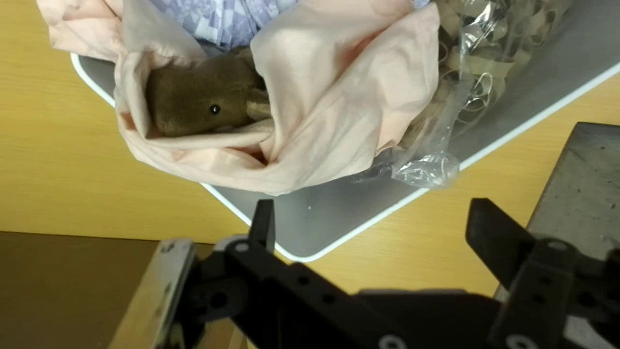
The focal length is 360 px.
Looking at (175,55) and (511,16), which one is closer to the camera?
(175,55)

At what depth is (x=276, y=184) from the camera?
0.747ft

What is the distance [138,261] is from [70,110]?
24.3 cm

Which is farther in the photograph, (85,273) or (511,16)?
(85,273)

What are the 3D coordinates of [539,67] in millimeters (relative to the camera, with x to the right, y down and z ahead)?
(202, -95, 314)

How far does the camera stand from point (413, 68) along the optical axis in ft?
0.74

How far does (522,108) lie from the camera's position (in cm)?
28.1

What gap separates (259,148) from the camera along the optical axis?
23.2 cm

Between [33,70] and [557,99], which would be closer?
[557,99]

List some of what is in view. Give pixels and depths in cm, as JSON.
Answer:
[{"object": "brown plush moose", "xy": [194, 102], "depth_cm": 22.7}]

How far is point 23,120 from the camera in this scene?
0.51 metres

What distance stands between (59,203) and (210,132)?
48.8cm

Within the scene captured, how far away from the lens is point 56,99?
19.15 inches

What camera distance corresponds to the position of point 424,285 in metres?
0.58

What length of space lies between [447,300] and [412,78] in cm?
17.2

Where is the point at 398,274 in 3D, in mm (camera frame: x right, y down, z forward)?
(143, 161, 578)

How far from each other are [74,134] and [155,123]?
0.37 metres

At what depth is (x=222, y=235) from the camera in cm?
58.0
